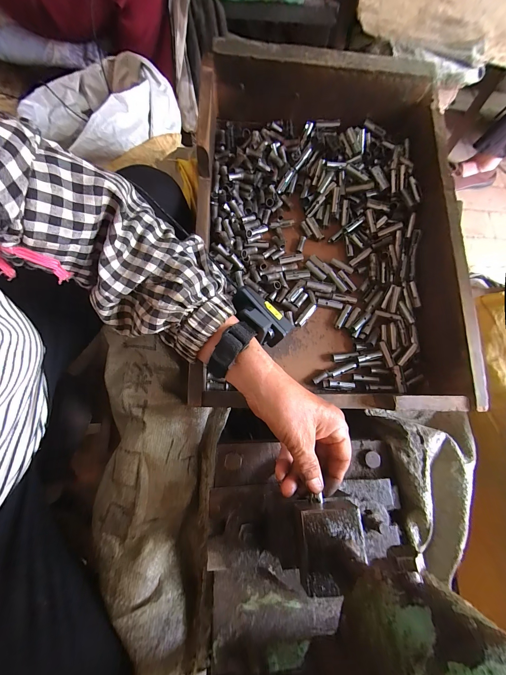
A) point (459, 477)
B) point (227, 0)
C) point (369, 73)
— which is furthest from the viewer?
point (227, 0)

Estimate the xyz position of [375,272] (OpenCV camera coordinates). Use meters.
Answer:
(0.177, -0.094, 0.389)

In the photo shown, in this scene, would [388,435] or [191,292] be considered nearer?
[191,292]

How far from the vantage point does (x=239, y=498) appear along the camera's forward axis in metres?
0.288

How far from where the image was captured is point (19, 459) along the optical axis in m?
0.270

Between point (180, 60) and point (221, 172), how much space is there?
562 millimetres

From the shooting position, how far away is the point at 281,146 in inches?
15.84

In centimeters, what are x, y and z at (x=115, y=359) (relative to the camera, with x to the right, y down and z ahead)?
(-18.5, 3.0, 36.3)

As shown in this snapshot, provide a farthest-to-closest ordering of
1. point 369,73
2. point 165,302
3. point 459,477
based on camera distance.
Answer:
1. point 369,73
2. point 459,477
3. point 165,302

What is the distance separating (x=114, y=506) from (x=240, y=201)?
43.5cm

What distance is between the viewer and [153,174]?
1.229ft

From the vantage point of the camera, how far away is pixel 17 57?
0.736 metres

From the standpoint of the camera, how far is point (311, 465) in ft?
0.810

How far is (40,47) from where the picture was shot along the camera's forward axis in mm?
715

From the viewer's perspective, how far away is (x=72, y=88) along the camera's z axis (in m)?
0.674

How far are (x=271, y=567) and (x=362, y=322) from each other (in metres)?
0.307

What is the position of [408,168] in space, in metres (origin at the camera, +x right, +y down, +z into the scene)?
(0.228, -0.247, 0.394)

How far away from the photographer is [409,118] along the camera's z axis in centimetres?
40.9

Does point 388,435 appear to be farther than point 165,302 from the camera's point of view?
Yes

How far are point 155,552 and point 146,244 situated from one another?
1.084 feet

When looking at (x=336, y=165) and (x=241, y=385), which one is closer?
(x=241, y=385)

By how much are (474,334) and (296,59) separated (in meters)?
0.413

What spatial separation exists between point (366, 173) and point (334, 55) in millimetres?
147
